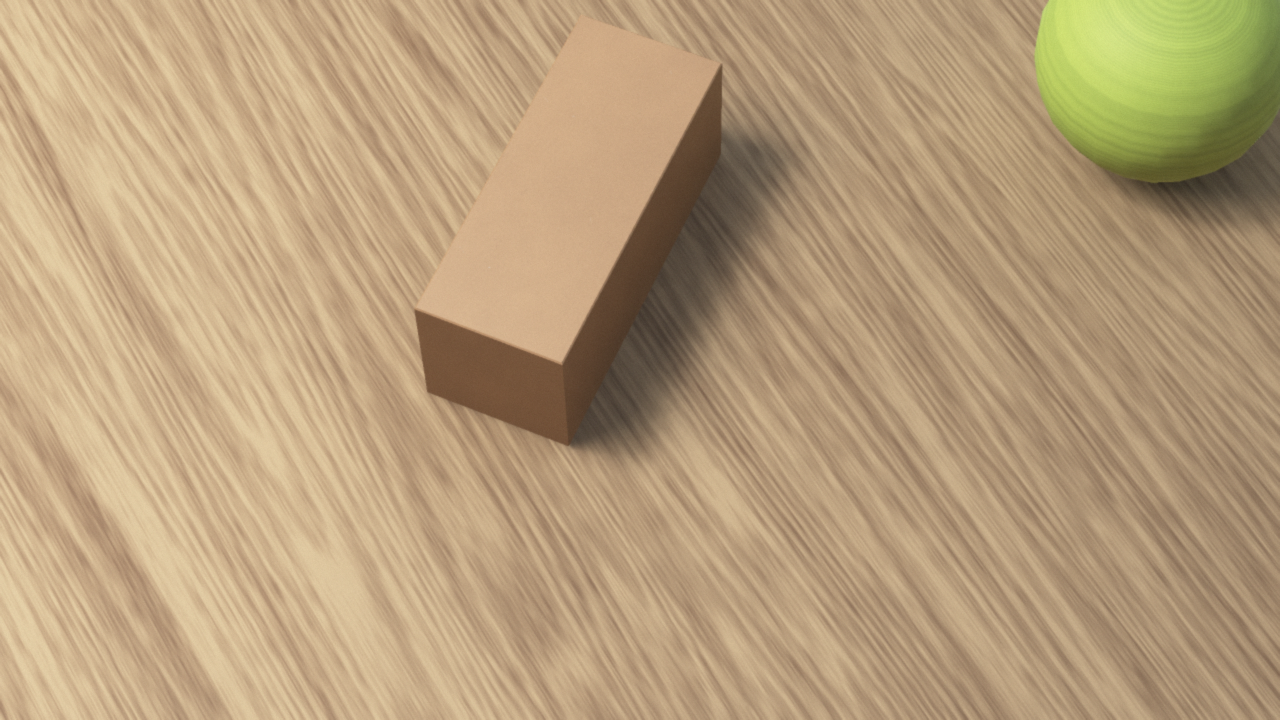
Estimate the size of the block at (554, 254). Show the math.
Physical size ≈ 11.7 cm
Edge pixels: (474, 409), (665, 44)
Apparent size = √((665 - 474)² + (409 - 44)²) = 412 px
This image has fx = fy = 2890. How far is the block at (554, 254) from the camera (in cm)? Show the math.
Depth = focal length · physical size / apparent size = 2890 · 11.7 / 412 = 82.1 cm
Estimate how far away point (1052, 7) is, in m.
0.822
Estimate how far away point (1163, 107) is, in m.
0.799
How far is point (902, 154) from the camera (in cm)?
85.4
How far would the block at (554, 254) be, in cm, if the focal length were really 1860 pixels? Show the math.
Depth = focal length · physical size / apparent size = 1860 · 11.7 / 412 = 52.8 cm
